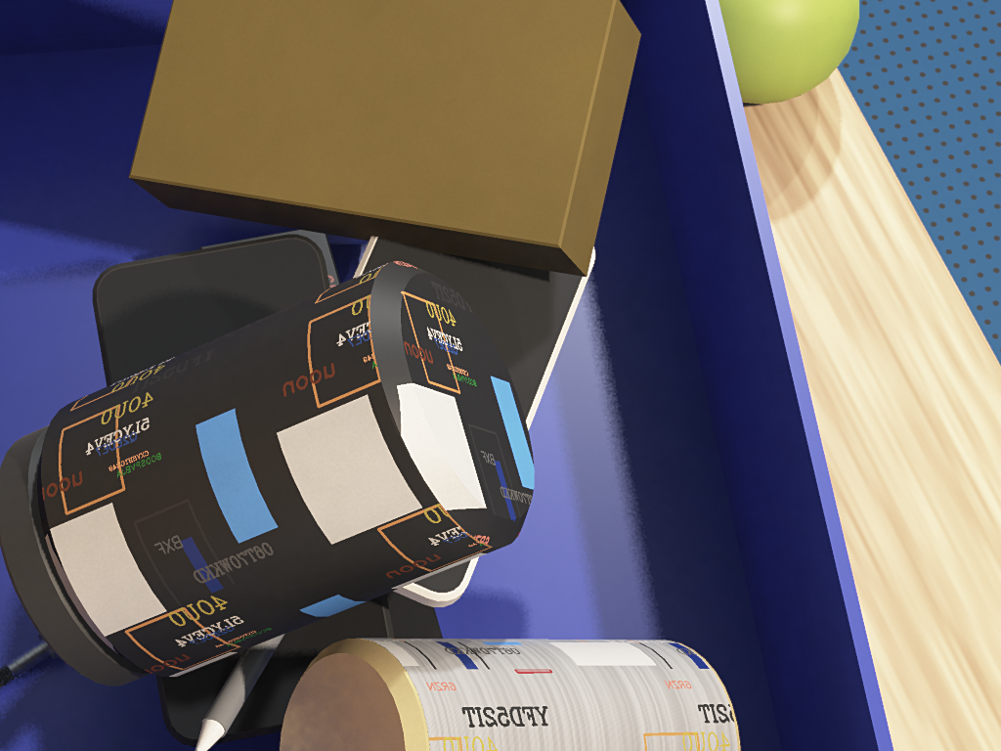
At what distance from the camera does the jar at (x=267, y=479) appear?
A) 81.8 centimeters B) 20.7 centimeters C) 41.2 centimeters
A
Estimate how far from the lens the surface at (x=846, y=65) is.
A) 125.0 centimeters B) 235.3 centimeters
B
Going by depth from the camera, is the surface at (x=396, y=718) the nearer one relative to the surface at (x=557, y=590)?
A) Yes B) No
A
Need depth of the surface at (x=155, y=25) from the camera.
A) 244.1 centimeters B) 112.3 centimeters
B
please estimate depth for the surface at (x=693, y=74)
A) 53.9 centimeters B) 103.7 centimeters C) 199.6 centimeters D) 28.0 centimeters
B
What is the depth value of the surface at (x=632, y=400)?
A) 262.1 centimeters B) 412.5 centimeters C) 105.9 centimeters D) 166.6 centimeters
C
